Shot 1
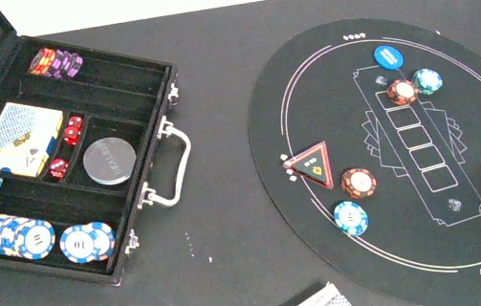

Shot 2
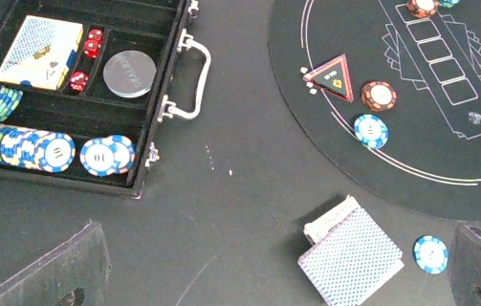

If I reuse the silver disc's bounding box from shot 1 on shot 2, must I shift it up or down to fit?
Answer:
Up.
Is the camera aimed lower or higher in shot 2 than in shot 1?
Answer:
Lower.
